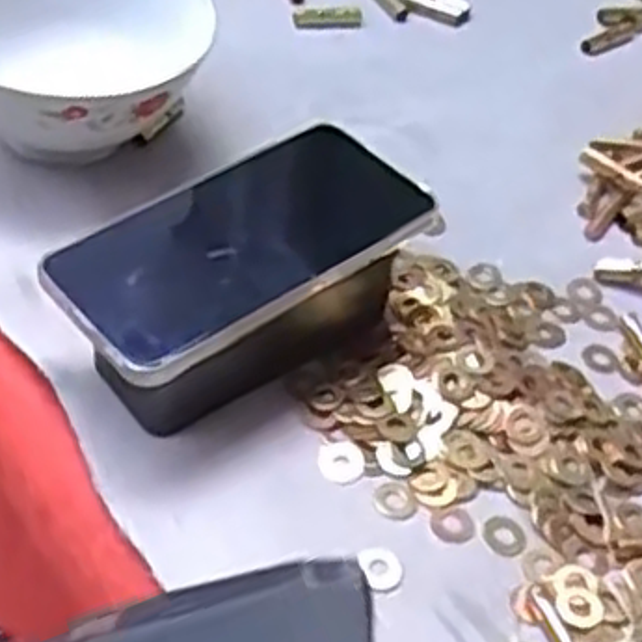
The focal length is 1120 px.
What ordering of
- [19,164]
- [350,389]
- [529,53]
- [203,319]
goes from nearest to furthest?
1. [203,319]
2. [350,389]
3. [19,164]
4. [529,53]

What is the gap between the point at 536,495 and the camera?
1.512 feet

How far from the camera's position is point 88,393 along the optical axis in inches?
18.22

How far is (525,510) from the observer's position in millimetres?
456

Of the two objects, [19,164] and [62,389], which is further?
[19,164]

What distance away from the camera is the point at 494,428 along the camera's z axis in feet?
1.562

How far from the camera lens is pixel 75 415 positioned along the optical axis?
45.2 centimetres

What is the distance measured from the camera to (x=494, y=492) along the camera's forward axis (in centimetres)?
45.9

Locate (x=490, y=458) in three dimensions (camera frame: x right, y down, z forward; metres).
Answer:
(0.069, 0.056, 0.467)

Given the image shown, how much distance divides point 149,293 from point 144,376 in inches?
1.76

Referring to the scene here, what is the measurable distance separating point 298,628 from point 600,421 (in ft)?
0.915

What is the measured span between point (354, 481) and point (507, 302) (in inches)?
5.18

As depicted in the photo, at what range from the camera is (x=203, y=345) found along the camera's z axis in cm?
41.8

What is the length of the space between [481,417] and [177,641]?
0.259 m

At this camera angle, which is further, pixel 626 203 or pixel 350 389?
pixel 626 203

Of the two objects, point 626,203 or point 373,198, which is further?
point 626,203

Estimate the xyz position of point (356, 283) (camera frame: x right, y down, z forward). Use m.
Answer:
(0.015, -0.016, 0.470)

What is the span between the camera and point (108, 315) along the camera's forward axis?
431 mm

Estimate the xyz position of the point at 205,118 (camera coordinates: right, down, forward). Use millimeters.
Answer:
(-63, -112, 606)

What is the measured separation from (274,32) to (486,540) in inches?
14.12

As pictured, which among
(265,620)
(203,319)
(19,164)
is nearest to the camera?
(265,620)

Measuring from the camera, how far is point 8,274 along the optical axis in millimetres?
494

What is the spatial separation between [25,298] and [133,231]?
0.215 ft
